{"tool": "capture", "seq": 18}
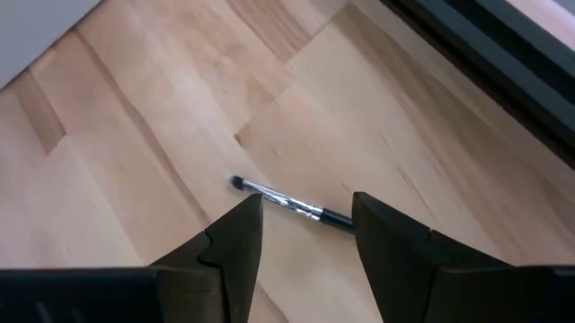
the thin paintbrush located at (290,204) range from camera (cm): 14.0
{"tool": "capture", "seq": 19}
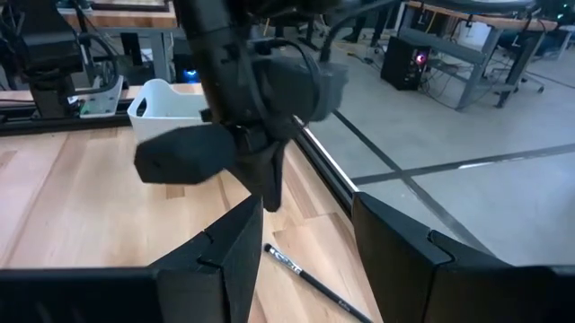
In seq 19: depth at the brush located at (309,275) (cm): 28.6
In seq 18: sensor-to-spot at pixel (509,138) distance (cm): 11.6
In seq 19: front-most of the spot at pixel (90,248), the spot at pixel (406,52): spot at pixel (90,248)
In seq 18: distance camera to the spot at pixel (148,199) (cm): 16.8
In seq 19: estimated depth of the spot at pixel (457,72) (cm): 296.3
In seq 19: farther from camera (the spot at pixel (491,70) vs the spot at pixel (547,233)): spot at pixel (491,70)
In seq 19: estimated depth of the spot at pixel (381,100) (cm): 302.6
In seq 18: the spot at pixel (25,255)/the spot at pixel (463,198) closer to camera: spot at pixel (463,198)
